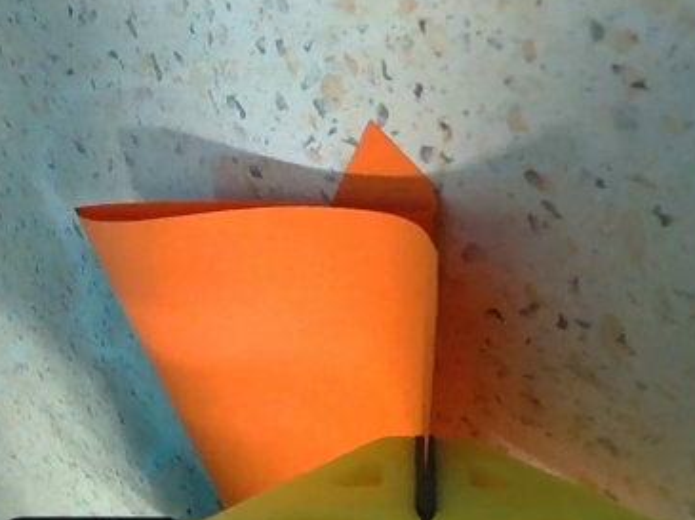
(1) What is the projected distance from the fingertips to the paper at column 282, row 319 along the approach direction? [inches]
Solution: Roughly 1.2in.
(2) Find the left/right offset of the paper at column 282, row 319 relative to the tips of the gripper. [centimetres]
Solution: Left 2.3cm.
